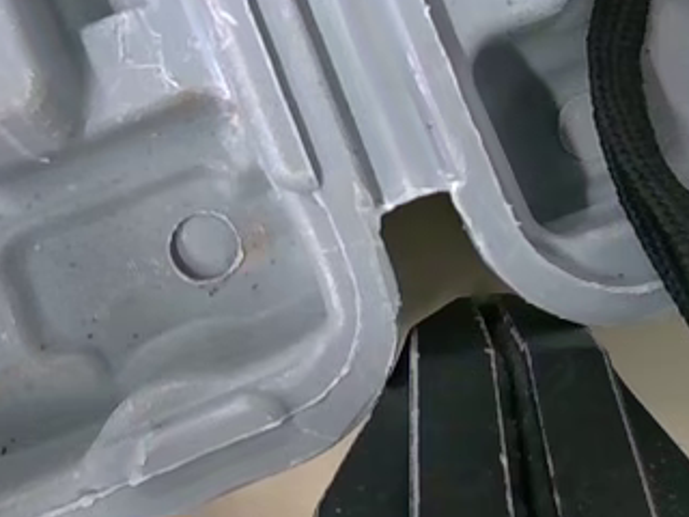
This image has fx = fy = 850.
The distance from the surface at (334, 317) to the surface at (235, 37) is 1.1 inches.
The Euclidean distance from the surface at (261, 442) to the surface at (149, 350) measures 1.0 inches.
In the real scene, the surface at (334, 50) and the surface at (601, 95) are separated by 1.1 inches, point to point.
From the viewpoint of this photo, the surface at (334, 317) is 3.2 inches away.
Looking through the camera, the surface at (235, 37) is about 3.2 inches away.
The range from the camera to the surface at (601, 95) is 3.5 inches.
